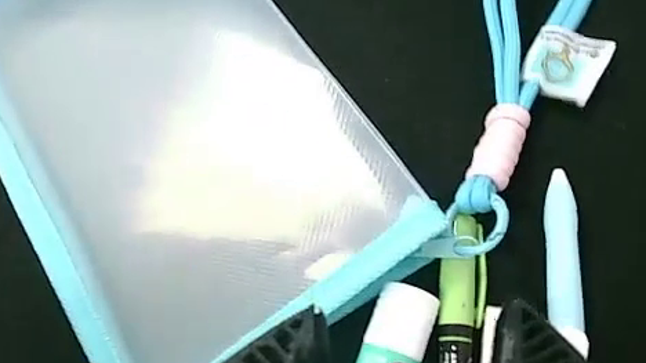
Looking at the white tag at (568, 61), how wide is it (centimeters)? ~2.7 centimeters
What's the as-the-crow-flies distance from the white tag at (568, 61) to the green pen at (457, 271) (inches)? ~3.5 inches
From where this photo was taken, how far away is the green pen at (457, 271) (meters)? ~0.215 meters
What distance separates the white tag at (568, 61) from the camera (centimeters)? ~23.2 centimeters
